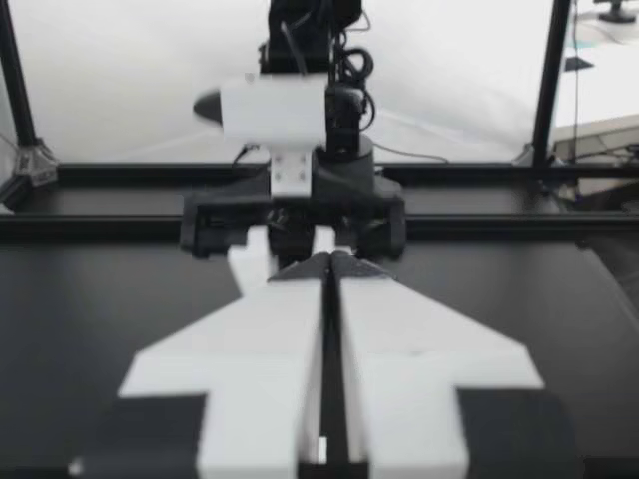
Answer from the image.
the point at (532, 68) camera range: 889 millimetres
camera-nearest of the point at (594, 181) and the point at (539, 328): The point at (539, 328)
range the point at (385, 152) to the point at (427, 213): 201 millimetres
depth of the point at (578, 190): 924 millimetres
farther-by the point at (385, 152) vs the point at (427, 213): 168 millimetres
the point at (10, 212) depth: 816 millimetres
